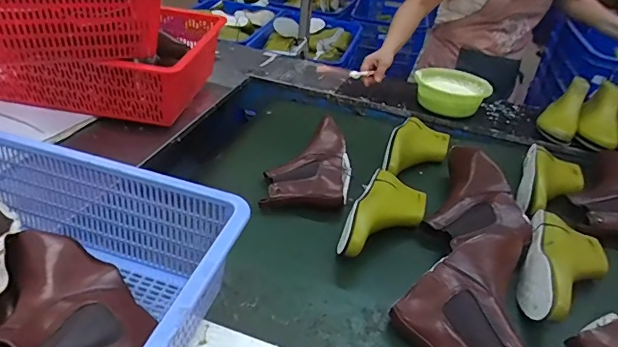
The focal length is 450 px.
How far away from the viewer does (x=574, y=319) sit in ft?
2.193

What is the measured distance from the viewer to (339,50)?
6.730ft

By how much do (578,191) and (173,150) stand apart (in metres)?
0.951

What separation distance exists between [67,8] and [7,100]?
1.156 ft

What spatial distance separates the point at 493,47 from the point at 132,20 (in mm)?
1011

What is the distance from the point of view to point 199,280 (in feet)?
1.470

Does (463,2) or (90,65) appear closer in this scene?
(90,65)

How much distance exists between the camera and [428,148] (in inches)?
39.66

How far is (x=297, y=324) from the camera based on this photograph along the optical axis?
0.642 meters

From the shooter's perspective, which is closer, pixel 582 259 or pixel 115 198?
pixel 115 198

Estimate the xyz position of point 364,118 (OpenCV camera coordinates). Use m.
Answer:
(0.146, -0.144, 1.186)

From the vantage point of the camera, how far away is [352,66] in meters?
2.270

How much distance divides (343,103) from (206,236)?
28.00 inches

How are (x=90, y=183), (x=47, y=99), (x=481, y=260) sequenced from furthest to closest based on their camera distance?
(x=47, y=99), (x=481, y=260), (x=90, y=183)

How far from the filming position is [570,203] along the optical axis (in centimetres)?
87.7

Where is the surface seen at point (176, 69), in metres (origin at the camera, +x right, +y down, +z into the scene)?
(-0.256, -0.202, 0.876)

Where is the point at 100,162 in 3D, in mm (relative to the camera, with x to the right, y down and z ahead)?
(-269, -14, 587)

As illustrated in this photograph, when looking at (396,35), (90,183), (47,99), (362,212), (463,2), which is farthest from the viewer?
(463,2)

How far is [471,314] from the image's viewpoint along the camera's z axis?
2.000 feet

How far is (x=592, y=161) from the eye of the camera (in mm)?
1049

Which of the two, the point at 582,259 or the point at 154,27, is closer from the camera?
the point at 582,259

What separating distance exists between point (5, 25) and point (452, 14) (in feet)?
3.794

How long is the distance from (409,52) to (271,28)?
79.1 cm
